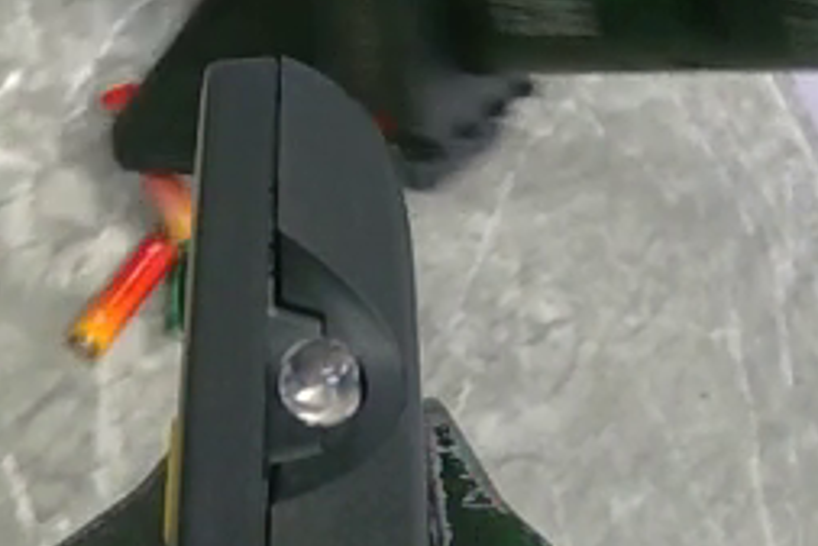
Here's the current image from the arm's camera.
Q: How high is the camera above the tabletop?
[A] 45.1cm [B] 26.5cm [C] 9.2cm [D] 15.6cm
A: [B]
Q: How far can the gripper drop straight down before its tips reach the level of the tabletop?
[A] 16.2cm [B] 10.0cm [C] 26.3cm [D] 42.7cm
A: [A]
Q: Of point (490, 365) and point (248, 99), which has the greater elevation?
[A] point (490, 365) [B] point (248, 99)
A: [B]
